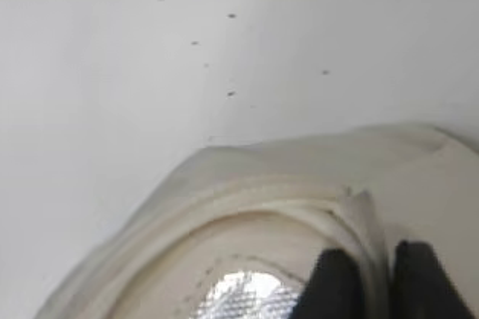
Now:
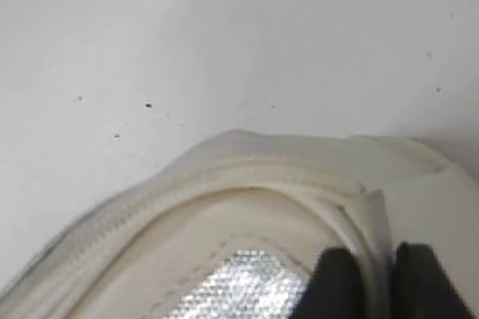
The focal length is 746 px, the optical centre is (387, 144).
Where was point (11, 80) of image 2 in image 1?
out of view
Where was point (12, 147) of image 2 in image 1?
[57, 52]
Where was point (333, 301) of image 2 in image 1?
on the gripper
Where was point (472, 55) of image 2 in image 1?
out of view
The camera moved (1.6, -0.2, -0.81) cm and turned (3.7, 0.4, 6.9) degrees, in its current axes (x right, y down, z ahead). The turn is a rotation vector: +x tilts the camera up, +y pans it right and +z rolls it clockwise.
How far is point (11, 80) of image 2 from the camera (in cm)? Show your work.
Same point in image 1: out of view, so can't triangulate
Depth ≈ 27.6 cm
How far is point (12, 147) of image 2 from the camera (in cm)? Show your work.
Same point in image 1: (57, 52)
Lens distortion: small
With the camera's turn undone = (57, 52) rotated by (-3.7, -0.4, -6.9) degrees = (46, 141)
Disparity in x = 46 - 12 = 34 px
Pixels from centre = 46 - 387 = -341 px
Depth = (focal length * move right - pixels from centre * move ahead) / disparity = (746 * 1.6 - (-341) * (-0.81)) / 34 = (1193.6 - 276.21) / 34 = 917.39 / 34 = 27.0 cm
